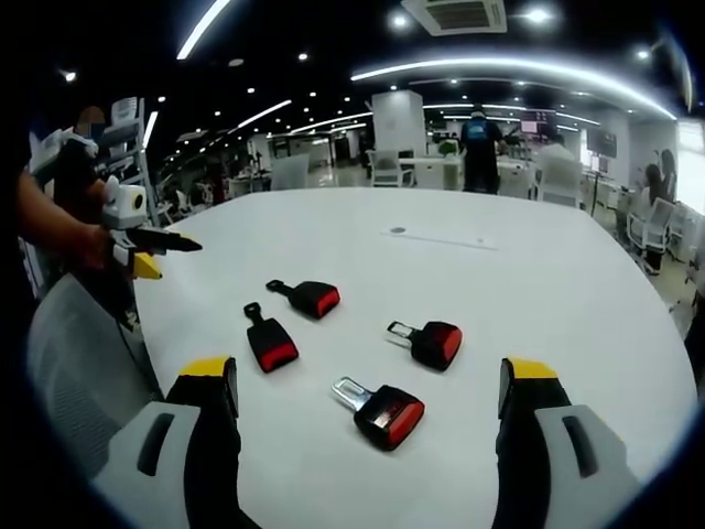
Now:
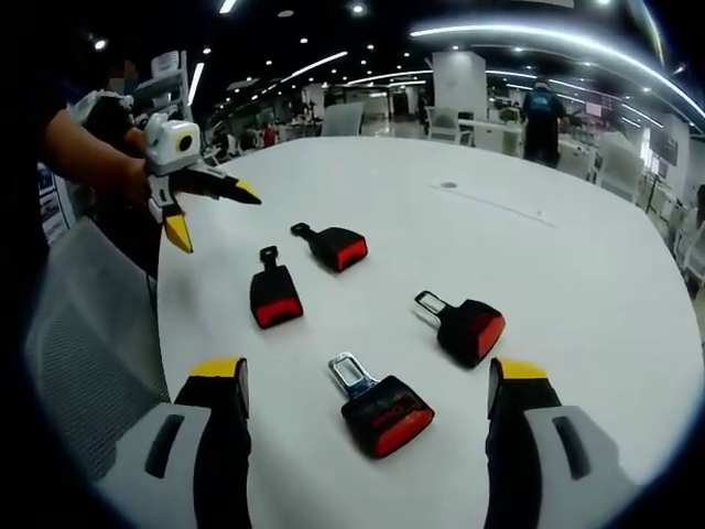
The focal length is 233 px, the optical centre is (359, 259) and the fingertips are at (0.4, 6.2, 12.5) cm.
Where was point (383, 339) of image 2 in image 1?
[369, 363]
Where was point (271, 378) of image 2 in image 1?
[285, 409]
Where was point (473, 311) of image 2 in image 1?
[434, 329]
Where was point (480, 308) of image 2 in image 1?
[440, 326]
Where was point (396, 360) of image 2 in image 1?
[382, 376]
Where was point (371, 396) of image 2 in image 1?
[373, 402]
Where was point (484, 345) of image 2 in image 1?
[448, 352]
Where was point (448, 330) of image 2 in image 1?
[418, 347]
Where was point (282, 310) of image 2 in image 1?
[281, 354]
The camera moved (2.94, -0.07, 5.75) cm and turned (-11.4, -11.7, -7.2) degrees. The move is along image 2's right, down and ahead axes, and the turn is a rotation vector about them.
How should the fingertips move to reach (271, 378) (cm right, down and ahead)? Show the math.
In image 1: (285, 409)
Lens distortion: too large to triangulate
Estimated depth ≈ 17.9 cm
Right of the camera ≈ -7.9 cm
Down from the camera ≈ 10.7 cm
Offset = (right, down, depth) - fingertips = (-7.9, 10.7, 17.9) - (0.4, 6.2, 12.5) = (-8.3, 4.5, 5.4) cm
Is that point where the fingertips would close? no
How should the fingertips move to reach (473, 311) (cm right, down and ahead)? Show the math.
In image 1: (434, 329)
Lens distortion: too large to triangulate
Estimated depth ≈ 18.3 cm
Right of the camera ≈ 10.0 cm
Down from the camera ≈ 4.5 cm
Offset = (right, down, depth) - fingertips = (10.0, 4.5, 18.3) - (0.4, 6.2, 12.5) = (9.6, -1.7, 5.8) cm
Is that point where the fingertips would close? no
